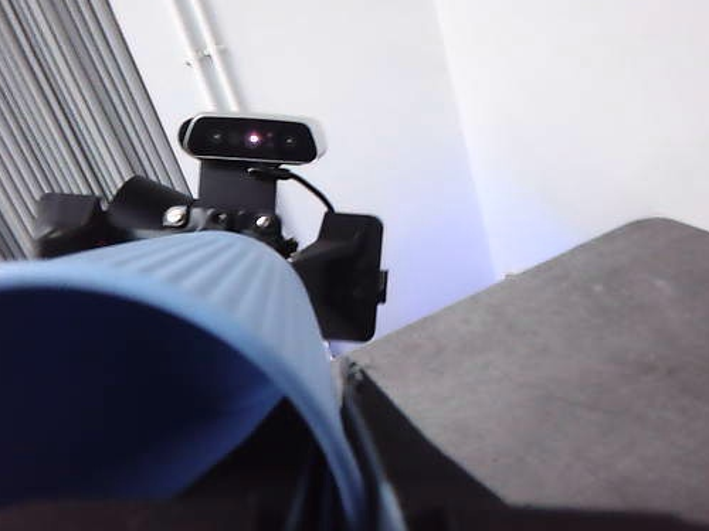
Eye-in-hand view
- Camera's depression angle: 26 deg
